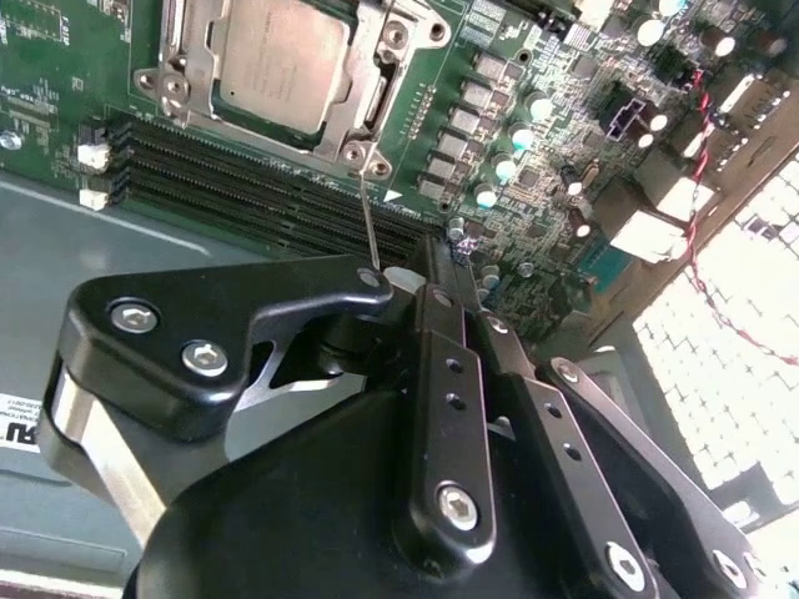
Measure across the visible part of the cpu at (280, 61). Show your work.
Physical size: about 4.0 cm
Edge pixels: (225, 49), (341, 75)
Size in pixels = sqrt((341 - 225)^2 + (75 - 49)^2) = 119 px
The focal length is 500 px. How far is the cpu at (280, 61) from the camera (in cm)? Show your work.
Distance from the camera = focal length * physical size / size in pixels = 500 * 4.0 / 119 = 16.8 cm
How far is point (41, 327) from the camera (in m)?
0.170
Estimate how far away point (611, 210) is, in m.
0.198
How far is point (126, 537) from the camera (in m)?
0.134
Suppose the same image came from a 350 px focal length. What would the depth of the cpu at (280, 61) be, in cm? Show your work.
Distance from the camera = focal length * physical size / size in pixels = 350 * 4.0 / 119 = 11.8 cm
